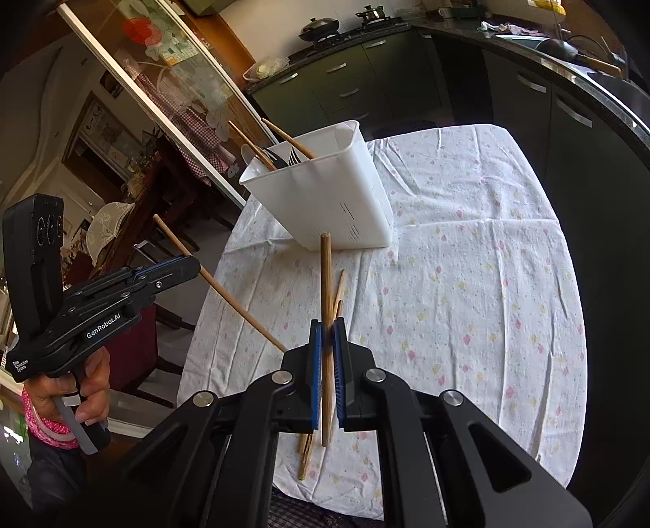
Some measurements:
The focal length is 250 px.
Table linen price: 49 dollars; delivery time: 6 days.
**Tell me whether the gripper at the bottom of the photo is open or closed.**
Closed on a chopstick

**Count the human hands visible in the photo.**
One

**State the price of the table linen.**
49 dollars

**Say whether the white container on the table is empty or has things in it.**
It has things in it

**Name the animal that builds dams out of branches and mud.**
Beaver

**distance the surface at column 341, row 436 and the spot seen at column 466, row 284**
about 21.7 cm

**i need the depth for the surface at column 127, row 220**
about 145.5 cm

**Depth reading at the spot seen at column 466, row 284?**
about 24.9 cm

